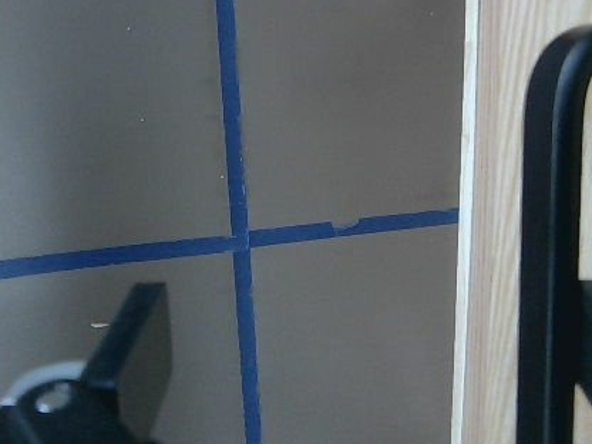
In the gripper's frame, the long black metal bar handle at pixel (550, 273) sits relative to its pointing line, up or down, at 17 mm up.
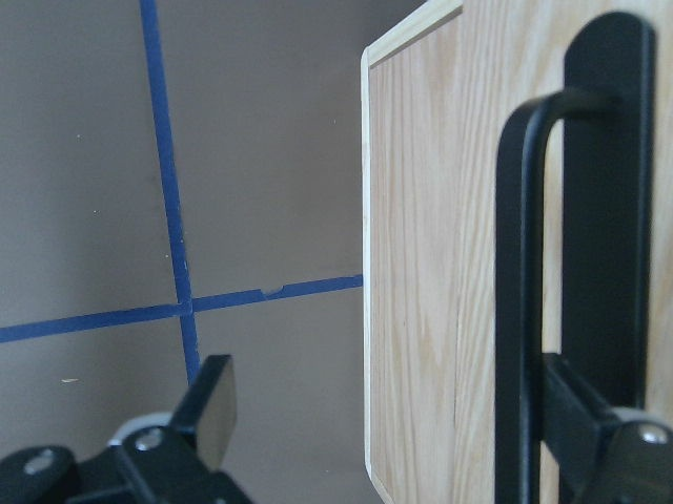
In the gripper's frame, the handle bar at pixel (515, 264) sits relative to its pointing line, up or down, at 39 mm up.
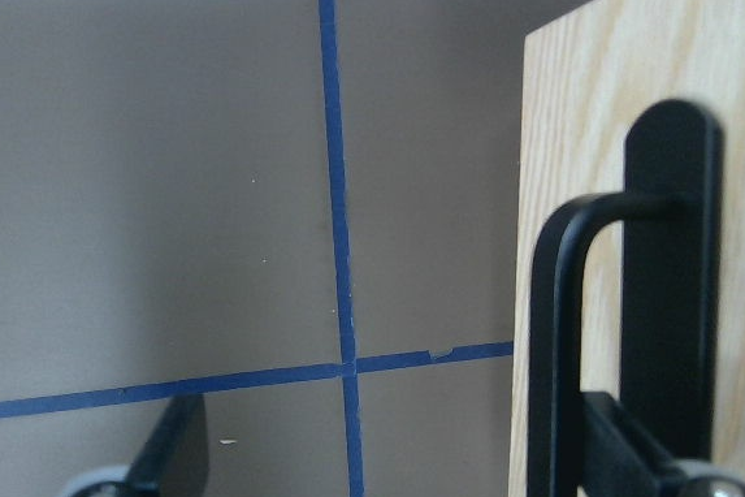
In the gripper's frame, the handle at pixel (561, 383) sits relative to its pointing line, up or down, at 17 mm up.
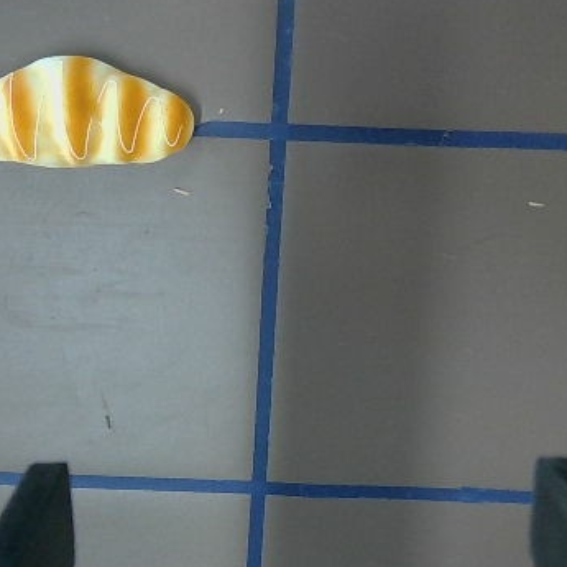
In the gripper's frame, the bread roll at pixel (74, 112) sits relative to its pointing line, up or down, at 79 mm up.
